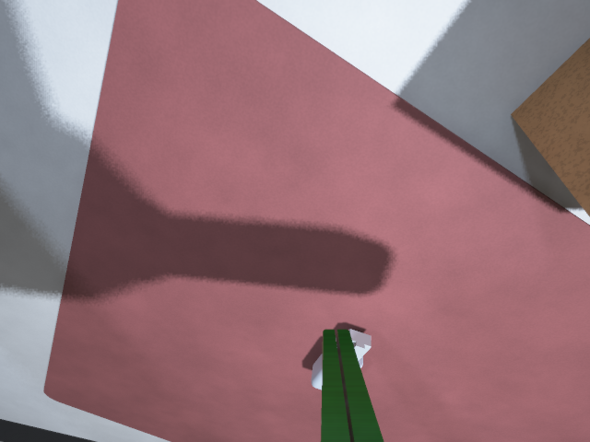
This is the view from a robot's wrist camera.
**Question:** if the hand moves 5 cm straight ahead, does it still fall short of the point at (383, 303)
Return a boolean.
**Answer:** false

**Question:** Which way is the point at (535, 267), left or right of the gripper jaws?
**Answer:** right

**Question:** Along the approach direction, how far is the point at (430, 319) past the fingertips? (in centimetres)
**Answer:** 2.6 cm

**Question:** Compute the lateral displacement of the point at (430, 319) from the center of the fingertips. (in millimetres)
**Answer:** right 49 mm

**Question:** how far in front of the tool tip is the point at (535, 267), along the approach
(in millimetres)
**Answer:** 13 mm

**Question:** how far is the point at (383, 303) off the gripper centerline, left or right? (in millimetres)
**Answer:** right 26 mm

